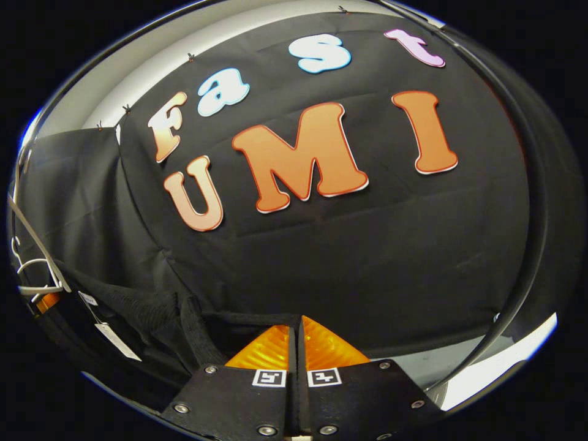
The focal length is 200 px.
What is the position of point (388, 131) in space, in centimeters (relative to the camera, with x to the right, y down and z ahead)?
(28.4, -30.5, 48.4)

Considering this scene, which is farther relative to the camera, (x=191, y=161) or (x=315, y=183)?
(x=191, y=161)

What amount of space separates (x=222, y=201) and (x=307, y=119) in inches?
18.16

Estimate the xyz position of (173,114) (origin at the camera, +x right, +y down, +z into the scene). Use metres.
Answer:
(-0.566, -0.574, 0.658)

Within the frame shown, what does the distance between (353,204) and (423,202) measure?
239 millimetres

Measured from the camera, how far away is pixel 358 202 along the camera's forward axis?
0.582 metres

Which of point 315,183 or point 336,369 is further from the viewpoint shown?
point 315,183

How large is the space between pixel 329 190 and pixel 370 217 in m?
0.162

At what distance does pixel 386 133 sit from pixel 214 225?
0.752 meters

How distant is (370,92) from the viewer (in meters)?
0.448

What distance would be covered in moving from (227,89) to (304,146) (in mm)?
438

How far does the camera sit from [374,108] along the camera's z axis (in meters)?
0.466

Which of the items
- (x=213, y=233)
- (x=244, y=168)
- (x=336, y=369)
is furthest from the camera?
(x=213, y=233)

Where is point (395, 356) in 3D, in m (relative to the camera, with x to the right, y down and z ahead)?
(0.654, 0.974, 0.809)

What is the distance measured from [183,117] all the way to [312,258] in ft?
2.901

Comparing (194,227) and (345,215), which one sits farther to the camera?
(194,227)

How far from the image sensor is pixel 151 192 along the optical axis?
0.857 meters

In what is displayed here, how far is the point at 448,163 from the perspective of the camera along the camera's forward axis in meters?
0.455

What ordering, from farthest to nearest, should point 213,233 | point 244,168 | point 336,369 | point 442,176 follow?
point 213,233
point 244,168
point 442,176
point 336,369

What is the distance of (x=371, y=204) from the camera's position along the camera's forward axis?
22.60 inches

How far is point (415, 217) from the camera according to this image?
21.60 inches

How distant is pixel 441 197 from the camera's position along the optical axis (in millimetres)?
501

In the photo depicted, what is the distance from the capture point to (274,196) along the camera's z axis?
0.645 m
